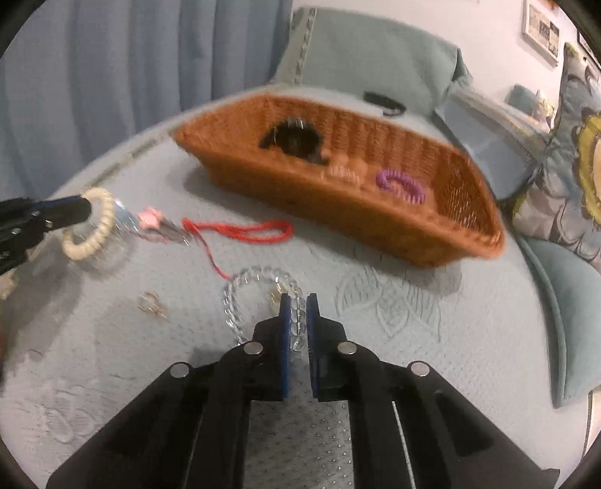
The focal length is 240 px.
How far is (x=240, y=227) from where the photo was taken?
0.611 feet

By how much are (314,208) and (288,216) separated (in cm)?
3.2

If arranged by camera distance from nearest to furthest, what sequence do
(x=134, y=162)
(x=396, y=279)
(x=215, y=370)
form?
(x=215, y=370), (x=396, y=279), (x=134, y=162)

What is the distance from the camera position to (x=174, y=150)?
28.3 centimetres

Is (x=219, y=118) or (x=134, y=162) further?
(x=134, y=162)

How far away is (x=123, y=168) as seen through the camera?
0.822 ft

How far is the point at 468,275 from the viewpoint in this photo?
187 mm

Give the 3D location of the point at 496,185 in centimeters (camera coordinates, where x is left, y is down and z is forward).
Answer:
(-40.0, -12.1, 34.7)

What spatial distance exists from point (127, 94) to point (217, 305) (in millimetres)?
545

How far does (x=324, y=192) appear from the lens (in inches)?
5.53

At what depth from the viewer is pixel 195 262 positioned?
16.0 centimetres

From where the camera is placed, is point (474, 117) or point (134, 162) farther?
point (474, 117)

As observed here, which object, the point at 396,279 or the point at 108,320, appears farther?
the point at 396,279

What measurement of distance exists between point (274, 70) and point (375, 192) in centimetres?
114.5

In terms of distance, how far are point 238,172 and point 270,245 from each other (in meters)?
0.064

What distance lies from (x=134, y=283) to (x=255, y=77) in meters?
1.030

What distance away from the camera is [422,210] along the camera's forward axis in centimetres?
13.1

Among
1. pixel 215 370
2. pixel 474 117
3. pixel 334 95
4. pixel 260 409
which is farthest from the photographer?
pixel 334 95

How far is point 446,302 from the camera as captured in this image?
16.1 centimetres

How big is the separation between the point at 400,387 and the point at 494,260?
0.822ft

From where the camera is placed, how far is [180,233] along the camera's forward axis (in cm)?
17.6

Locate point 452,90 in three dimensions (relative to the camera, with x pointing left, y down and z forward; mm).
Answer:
(-661, -665, 702)

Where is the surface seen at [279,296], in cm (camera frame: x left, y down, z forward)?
(1.3, 3.3, 15.1)
